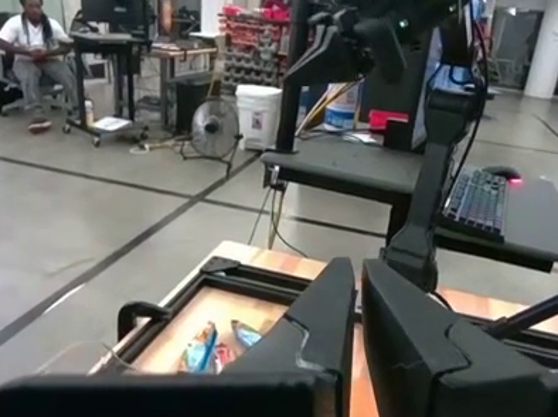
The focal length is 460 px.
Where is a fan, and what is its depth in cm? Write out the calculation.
Pixel: (215, 136)
Opposite edges: (205, 157), (226, 101)
Size in pixels = √((226 - 205)² + (157 - 101)²) = 60 px
Real size ≈ 52.1 cm
Distance = focal length · real size / size in pixels = 460 · 52.1 / 60 = 399.4 cm
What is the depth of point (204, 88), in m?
4.263
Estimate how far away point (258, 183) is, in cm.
375.2
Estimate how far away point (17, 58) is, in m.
4.225
